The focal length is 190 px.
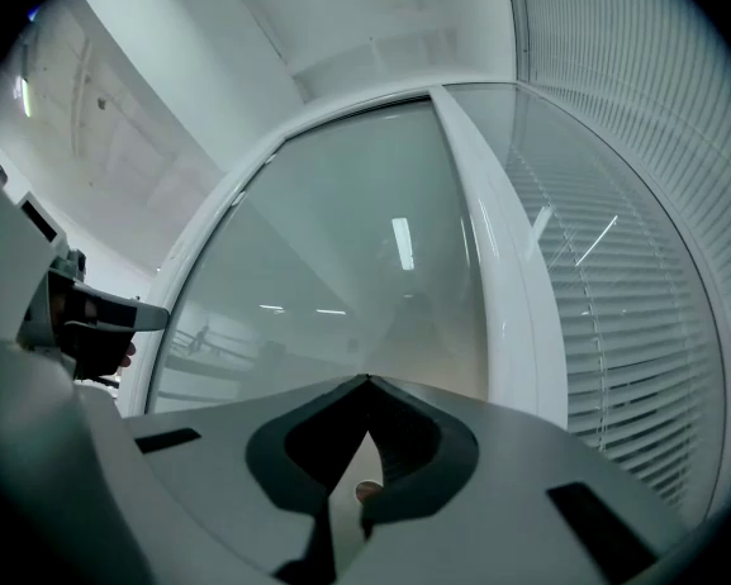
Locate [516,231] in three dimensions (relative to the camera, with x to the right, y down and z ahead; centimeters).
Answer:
(19.0, -7.6, 19.6)

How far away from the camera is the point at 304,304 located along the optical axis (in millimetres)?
358

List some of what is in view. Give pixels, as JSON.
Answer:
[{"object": "glass", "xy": [350, 285]}]

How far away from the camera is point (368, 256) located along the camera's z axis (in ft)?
1.154

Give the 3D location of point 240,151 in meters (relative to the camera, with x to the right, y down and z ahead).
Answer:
(-0.851, -0.926, 0.967)

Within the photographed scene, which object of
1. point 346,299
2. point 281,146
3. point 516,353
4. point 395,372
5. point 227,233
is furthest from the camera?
point 281,146

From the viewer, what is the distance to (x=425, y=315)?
230 millimetres

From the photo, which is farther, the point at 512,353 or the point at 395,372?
the point at 395,372

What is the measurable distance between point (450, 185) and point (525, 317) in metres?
0.320

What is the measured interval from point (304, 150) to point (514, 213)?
0.903 meters

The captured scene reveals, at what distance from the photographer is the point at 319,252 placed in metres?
0.402

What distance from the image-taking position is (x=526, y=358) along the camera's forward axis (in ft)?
0.482

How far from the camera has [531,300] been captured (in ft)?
0.529

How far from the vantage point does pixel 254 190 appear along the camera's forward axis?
2.334 feet

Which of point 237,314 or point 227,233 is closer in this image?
point 237,314

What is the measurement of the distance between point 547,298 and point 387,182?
41.3 cm

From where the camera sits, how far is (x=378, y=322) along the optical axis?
9.76 inches

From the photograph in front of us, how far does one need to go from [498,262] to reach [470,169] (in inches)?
7.93
